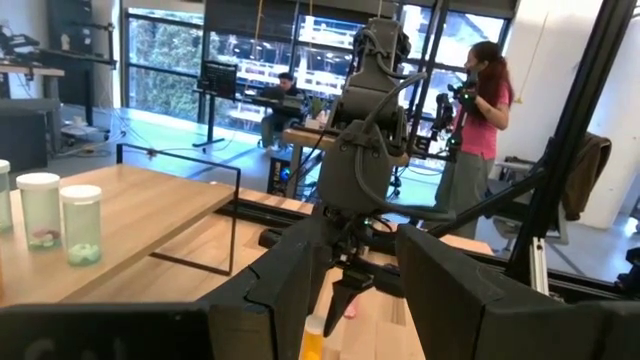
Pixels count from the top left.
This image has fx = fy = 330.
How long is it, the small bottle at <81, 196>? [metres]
Approximately 0.065 m.

